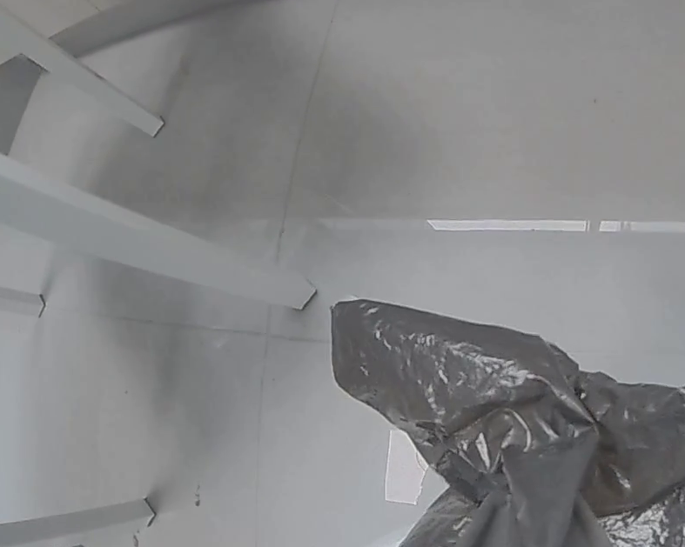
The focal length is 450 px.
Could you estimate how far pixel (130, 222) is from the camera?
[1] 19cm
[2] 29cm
[2]
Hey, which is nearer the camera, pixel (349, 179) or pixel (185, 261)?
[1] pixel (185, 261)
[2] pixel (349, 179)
[1]
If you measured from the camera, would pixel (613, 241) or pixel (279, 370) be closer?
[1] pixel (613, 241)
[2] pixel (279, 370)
[1]
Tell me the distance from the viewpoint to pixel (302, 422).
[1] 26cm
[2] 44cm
[2]
